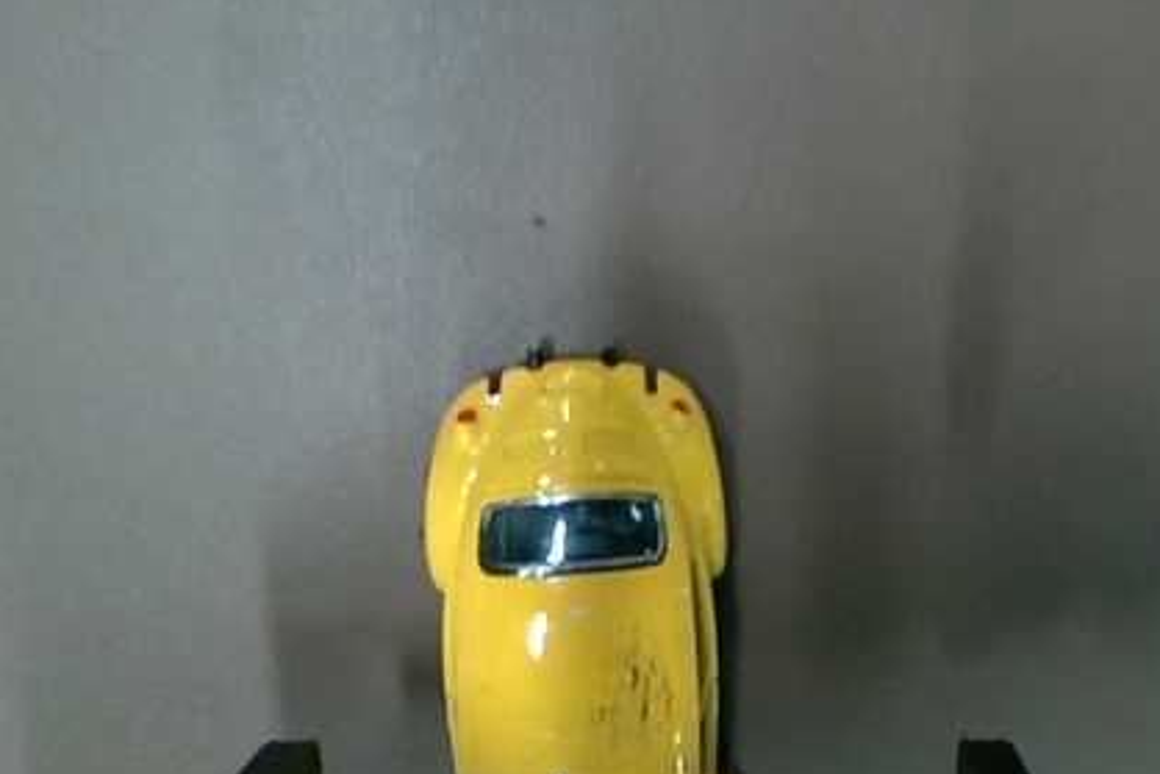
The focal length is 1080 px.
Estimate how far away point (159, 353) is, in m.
0.171
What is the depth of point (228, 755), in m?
0.182
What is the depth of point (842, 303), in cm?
17.9
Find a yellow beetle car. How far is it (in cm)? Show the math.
Location: (575, 509)
Edge pixels: (445, 676), (717, 658)
Size in pixels = √((717 - 445)² + (676 - 658)²) = 273 px
True size ≈ 3.8 cm
Distance = focal length · true size / size in pixels = 1080 · 3.8 / 273 = 15.0 cm
